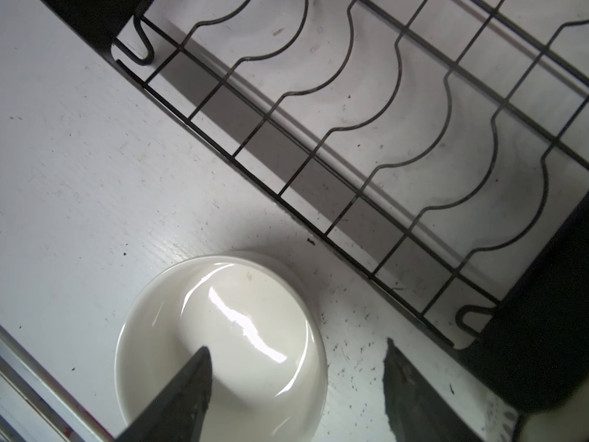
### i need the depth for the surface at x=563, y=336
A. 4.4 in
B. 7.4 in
A.

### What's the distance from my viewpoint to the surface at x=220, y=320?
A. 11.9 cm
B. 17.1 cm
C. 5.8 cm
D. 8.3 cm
B.

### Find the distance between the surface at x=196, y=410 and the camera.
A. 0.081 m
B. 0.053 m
A.

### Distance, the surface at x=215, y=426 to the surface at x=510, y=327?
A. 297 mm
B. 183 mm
B.

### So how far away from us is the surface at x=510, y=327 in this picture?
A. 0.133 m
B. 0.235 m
A.

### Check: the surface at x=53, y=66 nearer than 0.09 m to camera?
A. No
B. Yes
A.

